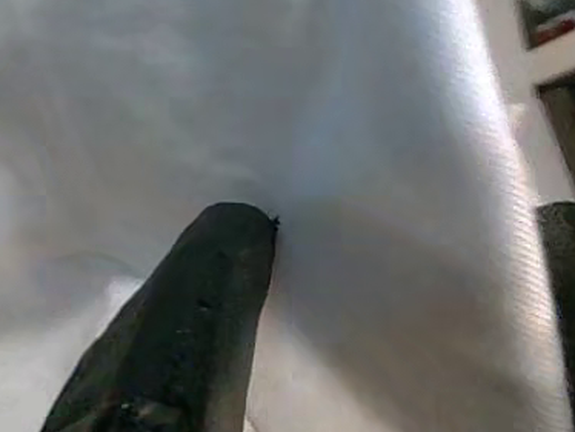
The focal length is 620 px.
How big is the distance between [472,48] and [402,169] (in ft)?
0.055

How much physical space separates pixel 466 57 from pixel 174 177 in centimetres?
6.8

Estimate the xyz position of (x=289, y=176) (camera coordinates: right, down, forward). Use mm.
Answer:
(1, -6, 98)

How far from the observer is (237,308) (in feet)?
0.245

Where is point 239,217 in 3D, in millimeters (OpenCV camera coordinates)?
(-6, 0, 84)

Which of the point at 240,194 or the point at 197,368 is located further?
the point at 240,194

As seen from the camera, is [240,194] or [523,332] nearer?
[523,332]

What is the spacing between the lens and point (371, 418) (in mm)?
99

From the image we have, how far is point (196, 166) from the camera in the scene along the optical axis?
0.110 metres

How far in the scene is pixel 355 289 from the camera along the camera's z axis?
90mm

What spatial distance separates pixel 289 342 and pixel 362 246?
2.8cm

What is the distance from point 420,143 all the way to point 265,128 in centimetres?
3.5

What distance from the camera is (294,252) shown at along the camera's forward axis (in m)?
0.099

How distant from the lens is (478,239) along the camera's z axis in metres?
0.066

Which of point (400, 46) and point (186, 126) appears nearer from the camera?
point (400, 46)

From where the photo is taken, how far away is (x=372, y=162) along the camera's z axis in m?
0.077

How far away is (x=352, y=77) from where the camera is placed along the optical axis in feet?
0.253

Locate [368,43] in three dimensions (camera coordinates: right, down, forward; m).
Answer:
(0.010, -0.020, 0.071)

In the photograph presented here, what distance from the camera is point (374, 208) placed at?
0.263 feet
